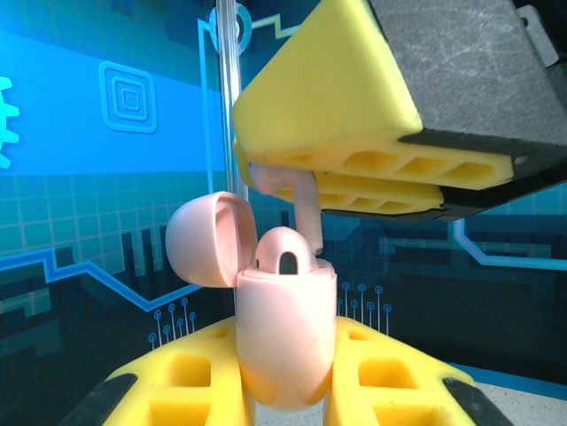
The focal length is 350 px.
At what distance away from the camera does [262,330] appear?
0.204ft

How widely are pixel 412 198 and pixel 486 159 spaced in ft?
0.11

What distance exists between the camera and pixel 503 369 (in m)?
0.65

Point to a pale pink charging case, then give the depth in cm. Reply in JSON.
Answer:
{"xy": [285, 328], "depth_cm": 6.1}

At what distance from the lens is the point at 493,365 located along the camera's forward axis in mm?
653

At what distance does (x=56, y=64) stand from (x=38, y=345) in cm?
41.2

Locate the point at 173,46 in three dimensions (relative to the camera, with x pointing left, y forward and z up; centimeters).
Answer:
(22.7, 70.6, 34.1)

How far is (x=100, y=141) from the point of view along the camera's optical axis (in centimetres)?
57.1

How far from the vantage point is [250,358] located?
0.06 m

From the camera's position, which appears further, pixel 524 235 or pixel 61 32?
pixel 524 235

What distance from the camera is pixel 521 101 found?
0.06 m

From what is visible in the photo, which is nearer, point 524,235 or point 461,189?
point 461,189

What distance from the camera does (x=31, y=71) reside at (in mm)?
481

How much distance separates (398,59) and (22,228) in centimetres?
56.3

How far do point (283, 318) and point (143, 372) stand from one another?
1.09 inches

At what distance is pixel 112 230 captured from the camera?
0.59m

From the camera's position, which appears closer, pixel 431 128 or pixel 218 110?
pixel 431 128

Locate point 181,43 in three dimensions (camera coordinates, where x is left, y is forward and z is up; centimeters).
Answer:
(21.6, 72.5, 35.6)
